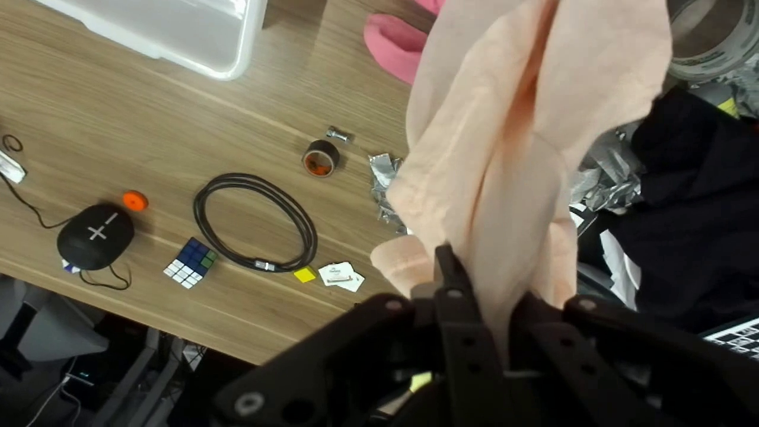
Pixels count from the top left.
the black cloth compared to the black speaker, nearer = black cloth
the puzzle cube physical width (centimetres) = 7
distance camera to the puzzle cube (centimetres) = 84
